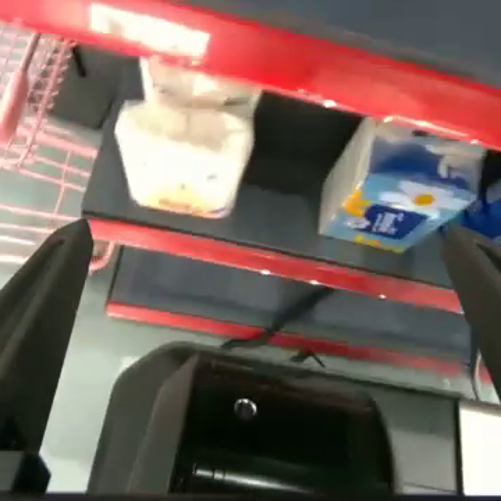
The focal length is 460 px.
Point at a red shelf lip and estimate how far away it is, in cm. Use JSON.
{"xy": [348, 70], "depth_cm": 28.5}
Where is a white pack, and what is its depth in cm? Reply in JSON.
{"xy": [185, 139], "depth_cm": 54.5}
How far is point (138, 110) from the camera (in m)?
0.542
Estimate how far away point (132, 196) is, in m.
0.692
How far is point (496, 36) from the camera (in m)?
0.306
